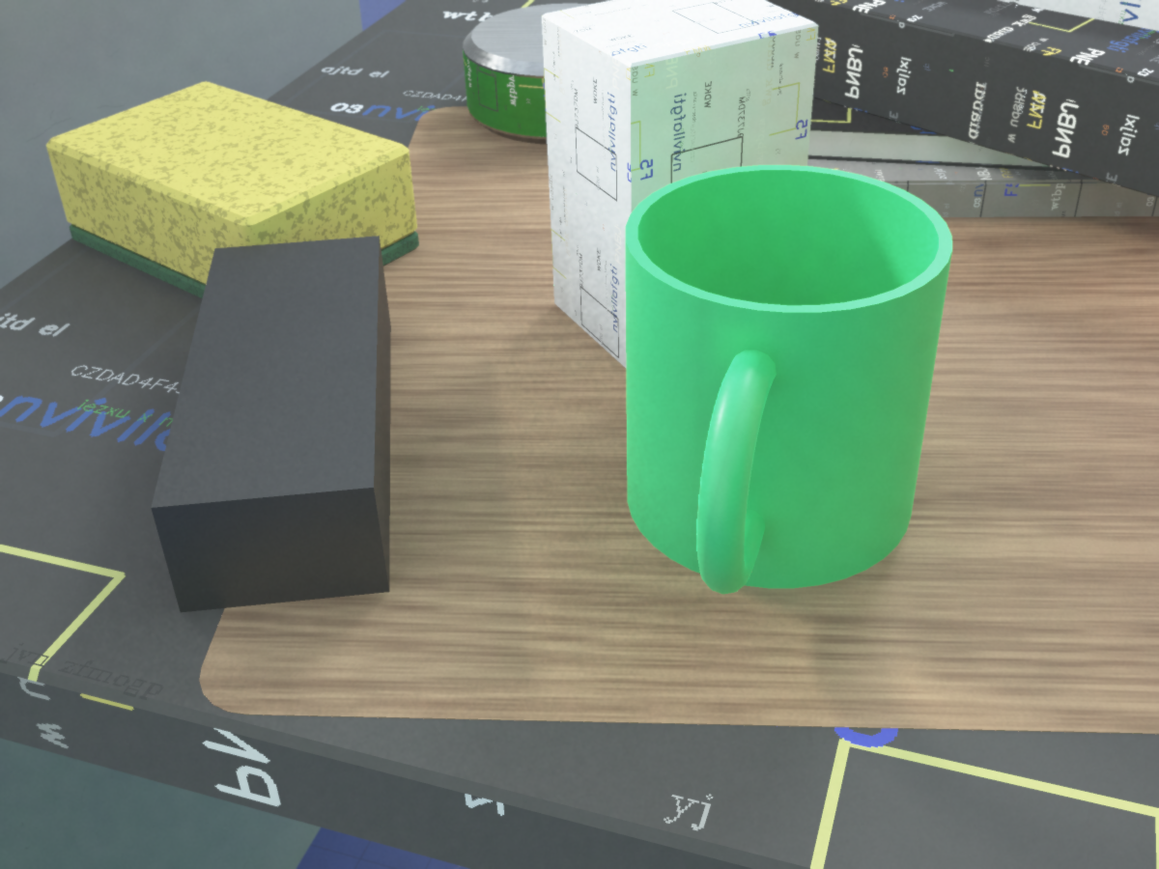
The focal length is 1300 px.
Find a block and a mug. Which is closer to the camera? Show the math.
Block: at (282, 431), depth: about 32.1 cm
Mug: at (796, 355), depth: about 27.9 cm
Compare the depths: 27.9 < 32.1
Closer: mug
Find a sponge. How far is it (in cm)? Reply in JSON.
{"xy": [227, 182], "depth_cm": 42.7}
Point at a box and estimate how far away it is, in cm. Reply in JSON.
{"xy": [659, 123], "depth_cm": 35.5}
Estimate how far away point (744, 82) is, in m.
0.362
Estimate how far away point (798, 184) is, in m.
0.333
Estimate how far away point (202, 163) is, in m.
0.440
